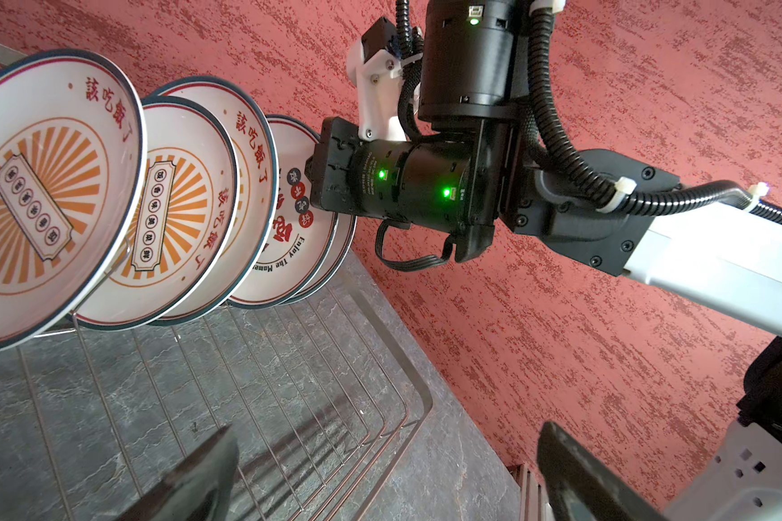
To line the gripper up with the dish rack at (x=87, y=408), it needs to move 21.3 centimeters left.
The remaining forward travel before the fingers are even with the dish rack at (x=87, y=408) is 9.2 centimeters.
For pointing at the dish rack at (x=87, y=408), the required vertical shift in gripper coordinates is down.
